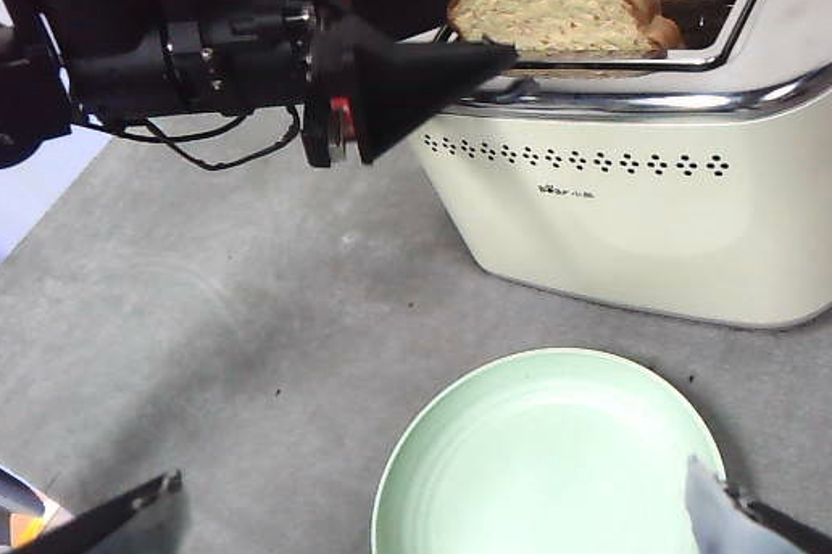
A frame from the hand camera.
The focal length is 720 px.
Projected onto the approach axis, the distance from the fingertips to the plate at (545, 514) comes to 24.2 centimetres.
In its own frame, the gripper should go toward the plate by 5.9 centimetres right and 16.9 centimetres down.
